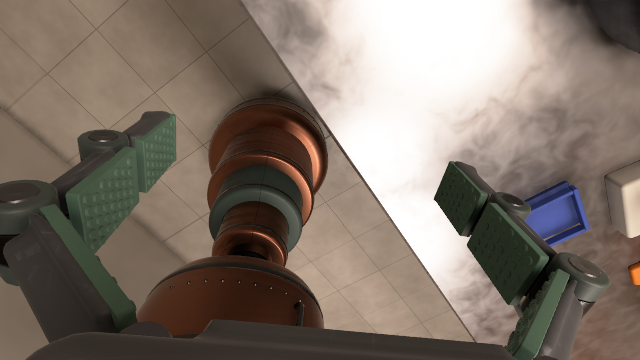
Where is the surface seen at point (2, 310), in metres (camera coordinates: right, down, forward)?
(-1.030, 0.423, 1.067)

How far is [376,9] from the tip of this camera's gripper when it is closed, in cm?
46.2

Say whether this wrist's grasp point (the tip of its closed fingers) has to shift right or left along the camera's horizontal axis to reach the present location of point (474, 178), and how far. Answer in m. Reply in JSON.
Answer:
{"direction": "right", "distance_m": 0.076}

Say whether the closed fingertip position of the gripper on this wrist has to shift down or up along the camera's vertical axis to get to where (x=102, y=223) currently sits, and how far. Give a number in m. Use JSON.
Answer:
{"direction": "down", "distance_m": 0.024}

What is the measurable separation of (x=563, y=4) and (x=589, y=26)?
67 millimetres

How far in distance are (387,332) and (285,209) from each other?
1.701 metres

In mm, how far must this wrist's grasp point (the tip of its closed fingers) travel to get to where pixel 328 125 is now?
467

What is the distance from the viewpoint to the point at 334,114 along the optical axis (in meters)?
0.617

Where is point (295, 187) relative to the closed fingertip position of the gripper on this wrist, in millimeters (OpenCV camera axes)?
(-81, 36, 943)

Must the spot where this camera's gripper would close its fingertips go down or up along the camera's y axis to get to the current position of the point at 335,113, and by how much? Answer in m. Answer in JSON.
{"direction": "up", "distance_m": 0.114}

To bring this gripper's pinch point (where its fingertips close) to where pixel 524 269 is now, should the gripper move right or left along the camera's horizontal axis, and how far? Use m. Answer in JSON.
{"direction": "right", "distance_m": 0.074}

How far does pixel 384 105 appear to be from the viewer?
61.3 cm

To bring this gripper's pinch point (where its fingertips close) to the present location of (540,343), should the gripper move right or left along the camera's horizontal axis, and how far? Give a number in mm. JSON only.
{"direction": "right", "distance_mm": 54}

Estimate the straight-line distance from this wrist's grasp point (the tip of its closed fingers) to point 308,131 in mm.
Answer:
1186

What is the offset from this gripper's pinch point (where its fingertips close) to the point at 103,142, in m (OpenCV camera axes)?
(-0.074, -0.003, -0.054)

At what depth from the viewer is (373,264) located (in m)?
1.965

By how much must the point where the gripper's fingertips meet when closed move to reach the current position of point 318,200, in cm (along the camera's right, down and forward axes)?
(-0.6, 11.8, 155.8)

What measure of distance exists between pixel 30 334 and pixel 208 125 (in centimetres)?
97.9

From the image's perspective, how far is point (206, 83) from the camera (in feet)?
4.637

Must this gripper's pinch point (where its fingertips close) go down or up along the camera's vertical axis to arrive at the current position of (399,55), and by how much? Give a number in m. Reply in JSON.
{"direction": "up", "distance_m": 0.206}
